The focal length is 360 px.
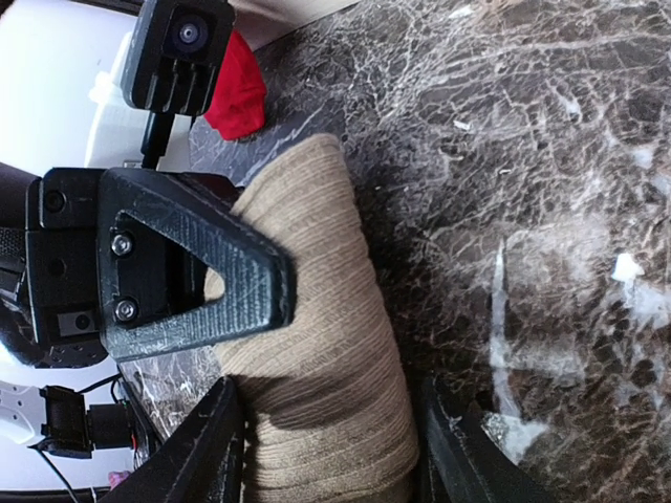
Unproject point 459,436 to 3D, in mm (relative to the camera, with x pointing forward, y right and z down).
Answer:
(62, 27, 37)

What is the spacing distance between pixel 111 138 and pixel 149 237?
55 mm

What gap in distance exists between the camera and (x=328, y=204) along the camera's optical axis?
7.9cm

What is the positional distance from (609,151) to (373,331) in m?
0.068

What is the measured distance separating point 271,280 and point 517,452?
0.238 feet

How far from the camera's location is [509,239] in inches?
3.14

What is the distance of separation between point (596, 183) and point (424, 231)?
49mm

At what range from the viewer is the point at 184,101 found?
0.120 meters

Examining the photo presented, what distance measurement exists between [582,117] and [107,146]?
162 millimetres

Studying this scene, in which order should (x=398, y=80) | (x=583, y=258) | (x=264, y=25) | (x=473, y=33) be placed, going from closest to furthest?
(x=583, y=258), (x=473, y=33), (x=398, y=80), (x=264, y=25)

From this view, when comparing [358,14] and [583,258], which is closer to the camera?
[583,258]

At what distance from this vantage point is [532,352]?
0.072m

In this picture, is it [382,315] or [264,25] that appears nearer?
[382,315]

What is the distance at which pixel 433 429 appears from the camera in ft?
0.239

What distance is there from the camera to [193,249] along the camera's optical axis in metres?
0.084

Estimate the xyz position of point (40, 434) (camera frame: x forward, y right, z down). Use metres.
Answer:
(0.276, -0.317, 0.202)

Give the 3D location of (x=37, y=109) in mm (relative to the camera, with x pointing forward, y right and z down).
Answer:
(496, -550, -274)

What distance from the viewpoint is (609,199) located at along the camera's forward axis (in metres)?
0.060

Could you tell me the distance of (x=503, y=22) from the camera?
8.0 centimetres

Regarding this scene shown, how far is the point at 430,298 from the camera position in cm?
9.6

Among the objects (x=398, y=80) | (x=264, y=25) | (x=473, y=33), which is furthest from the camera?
(x=264, y=25)

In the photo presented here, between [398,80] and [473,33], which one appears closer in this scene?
[473,33]

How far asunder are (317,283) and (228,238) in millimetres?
22
